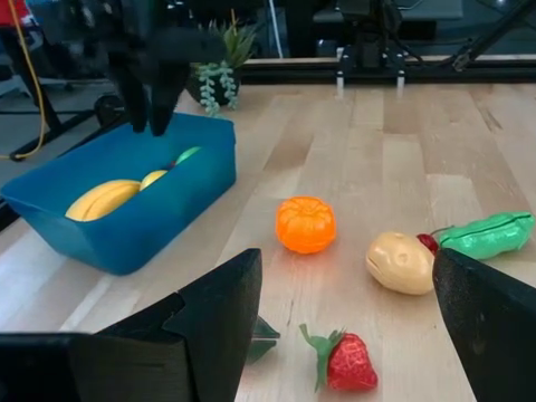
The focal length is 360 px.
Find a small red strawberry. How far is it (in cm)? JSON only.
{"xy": [427, 239], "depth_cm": 29.0}
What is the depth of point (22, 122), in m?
2.840
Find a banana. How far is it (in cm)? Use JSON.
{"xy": [112, 193], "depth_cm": 35.2}
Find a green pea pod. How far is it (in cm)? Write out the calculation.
Location: (496, 235)
Edges: (483, 220), (494, 256)
Size in pixels = sqrt((494 - 483)**2 + (256 - 220)**2) = 38 px
Real size ~ 2.9 cm
Depth = focal length * real size / size in pixels = 360 * 2.9 / 38 = 27.5 cm
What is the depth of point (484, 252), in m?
0.278
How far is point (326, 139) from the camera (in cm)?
48.7
